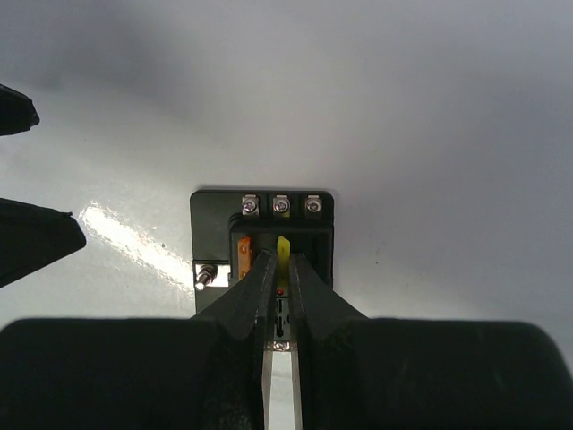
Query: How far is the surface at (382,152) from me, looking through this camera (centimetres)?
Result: 16.9 centimetres
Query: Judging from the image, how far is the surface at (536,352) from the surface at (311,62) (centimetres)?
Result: 15.6 centimetres
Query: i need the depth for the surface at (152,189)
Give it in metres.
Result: 0.179 metres
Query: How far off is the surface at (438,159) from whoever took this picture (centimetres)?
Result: 16.8 centimetres
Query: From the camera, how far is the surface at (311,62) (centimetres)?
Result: 16.2 centimetres
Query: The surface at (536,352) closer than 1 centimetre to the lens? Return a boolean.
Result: False
